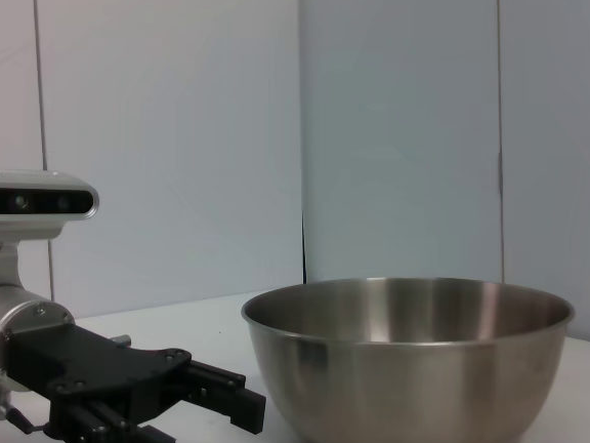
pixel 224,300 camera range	938 millimetres
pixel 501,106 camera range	735 millimetres
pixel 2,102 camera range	757 millimetres
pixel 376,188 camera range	917 millimetres
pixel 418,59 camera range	829 millimetres
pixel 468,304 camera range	487 millimetres
